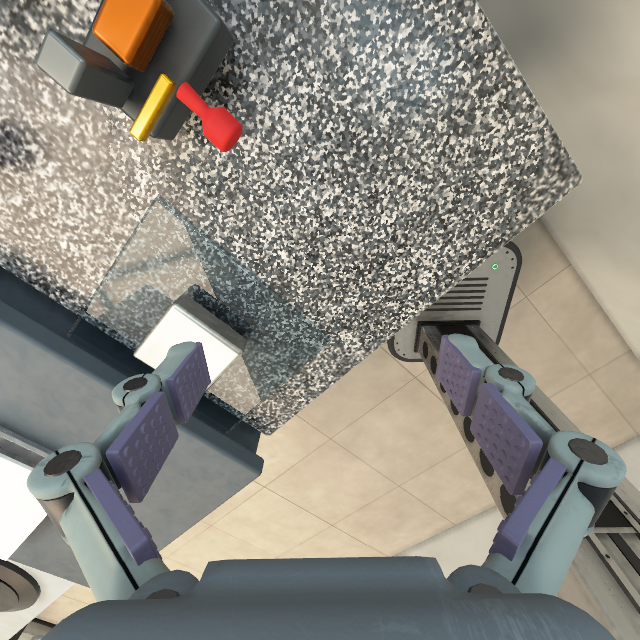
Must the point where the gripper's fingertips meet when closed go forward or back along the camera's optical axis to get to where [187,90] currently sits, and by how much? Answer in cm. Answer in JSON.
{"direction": "forward", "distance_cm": 11.6}

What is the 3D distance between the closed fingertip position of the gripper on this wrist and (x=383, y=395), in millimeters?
1491

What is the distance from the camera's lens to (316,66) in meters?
0.358

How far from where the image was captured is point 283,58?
0.355 m

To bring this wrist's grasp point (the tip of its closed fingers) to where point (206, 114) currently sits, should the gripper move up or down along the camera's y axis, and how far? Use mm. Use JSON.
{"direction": "up", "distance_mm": 196}

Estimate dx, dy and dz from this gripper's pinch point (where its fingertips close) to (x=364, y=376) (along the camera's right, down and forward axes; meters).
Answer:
(0.221, 0.264, 1.353)

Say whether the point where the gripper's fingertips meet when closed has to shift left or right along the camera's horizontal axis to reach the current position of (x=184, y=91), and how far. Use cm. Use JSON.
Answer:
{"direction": "left", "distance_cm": 11.6}

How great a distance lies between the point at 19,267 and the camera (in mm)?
477

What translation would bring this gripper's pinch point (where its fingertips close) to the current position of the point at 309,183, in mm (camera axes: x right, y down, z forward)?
(-16, -207, 278)

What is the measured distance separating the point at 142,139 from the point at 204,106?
0.067 m

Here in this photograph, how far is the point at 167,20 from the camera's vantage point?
10.23 inches

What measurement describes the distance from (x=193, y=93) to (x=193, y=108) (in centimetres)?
1.1

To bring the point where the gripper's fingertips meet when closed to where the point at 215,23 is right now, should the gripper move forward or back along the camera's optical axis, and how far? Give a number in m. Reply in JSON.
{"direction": "forward", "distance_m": 0.136}

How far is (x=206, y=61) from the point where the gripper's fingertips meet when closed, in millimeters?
337

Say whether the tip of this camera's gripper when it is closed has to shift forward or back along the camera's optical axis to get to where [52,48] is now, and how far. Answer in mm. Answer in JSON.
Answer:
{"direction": "forward", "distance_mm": 83}

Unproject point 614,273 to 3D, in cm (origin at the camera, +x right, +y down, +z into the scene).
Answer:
(98.5, -15.6, 100.2)

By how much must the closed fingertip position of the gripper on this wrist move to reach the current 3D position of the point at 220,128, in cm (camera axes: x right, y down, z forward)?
(-8.7, -18.4, 12.1)

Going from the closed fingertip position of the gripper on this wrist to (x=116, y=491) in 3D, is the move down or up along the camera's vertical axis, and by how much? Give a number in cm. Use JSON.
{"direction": "down", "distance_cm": 2.4}

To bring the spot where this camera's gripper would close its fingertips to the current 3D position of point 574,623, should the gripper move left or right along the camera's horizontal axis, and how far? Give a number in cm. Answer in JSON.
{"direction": "right", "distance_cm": 3.1}

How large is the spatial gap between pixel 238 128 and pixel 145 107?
0.267 ft
